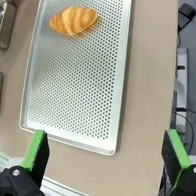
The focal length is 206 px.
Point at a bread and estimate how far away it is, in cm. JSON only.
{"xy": [72, 20], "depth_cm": 46.1}
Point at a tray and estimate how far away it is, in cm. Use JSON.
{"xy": [77, 89], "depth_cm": 47.5}
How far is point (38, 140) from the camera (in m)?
0.12
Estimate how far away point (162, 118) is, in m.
0.37
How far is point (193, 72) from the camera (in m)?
1.18
